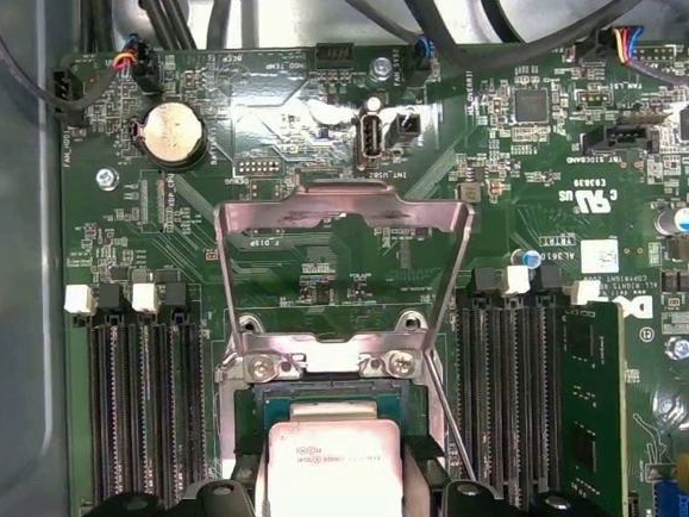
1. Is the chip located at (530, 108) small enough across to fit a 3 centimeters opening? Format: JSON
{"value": true}
